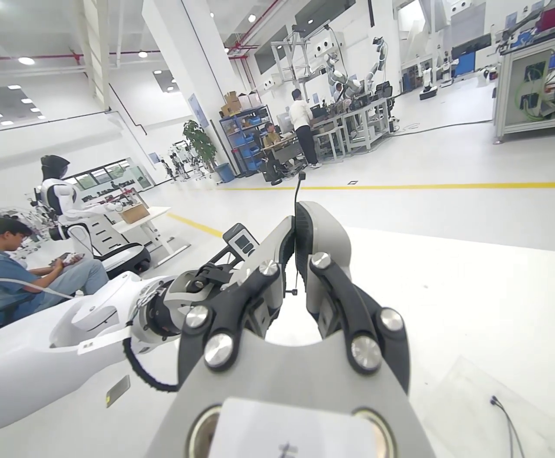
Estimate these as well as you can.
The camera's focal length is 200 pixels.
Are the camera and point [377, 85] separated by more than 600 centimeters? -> no
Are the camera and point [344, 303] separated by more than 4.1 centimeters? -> yes
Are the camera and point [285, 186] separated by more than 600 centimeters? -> no
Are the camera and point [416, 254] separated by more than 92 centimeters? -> no
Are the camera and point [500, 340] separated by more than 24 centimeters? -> yes
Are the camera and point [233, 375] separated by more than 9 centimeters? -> no
